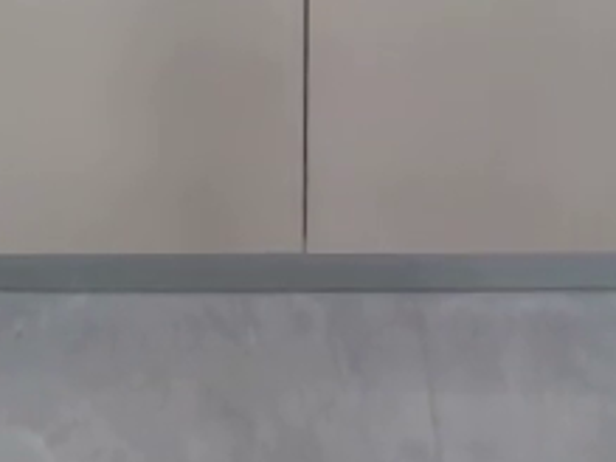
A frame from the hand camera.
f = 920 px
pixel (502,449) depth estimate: 35 in.
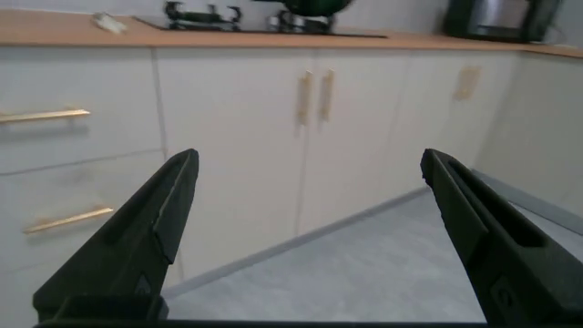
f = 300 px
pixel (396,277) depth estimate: 43 in.
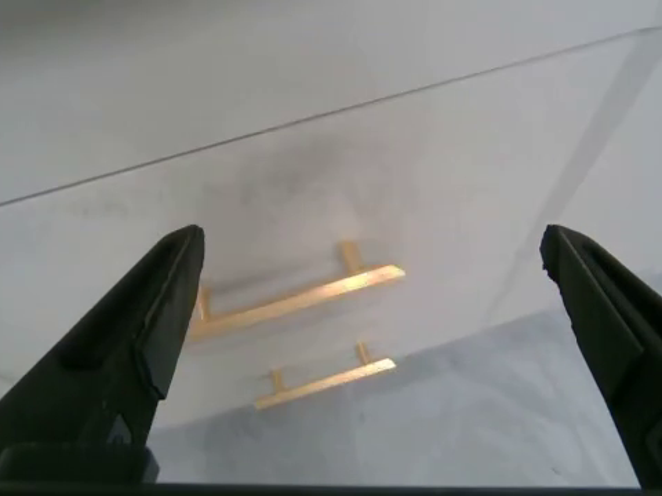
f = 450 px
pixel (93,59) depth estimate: 6 in.
